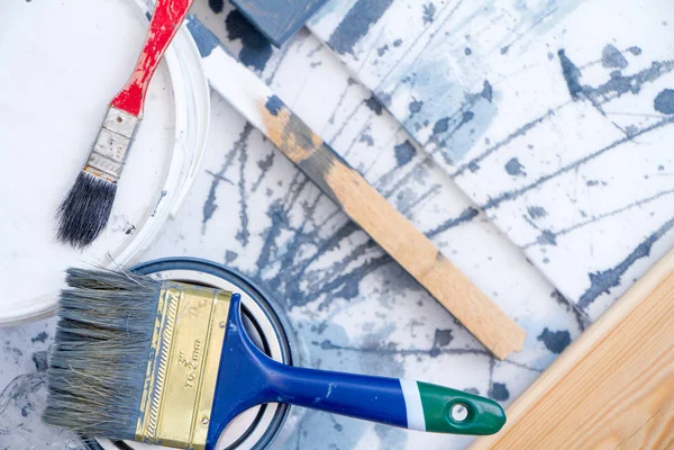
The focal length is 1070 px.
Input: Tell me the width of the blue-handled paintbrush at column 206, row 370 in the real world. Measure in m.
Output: Around 0.076 m, I'd say.
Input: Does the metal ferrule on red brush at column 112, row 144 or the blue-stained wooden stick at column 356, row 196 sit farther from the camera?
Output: That would be the blue-stained wooden stick.
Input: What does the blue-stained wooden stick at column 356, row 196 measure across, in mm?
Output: 20 mm or so.
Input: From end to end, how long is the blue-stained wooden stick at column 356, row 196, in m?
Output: About 0.256 m, I think.
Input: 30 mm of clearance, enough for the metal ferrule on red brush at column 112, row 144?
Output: yes
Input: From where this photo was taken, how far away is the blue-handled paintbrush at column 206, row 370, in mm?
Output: 513 mm or so.
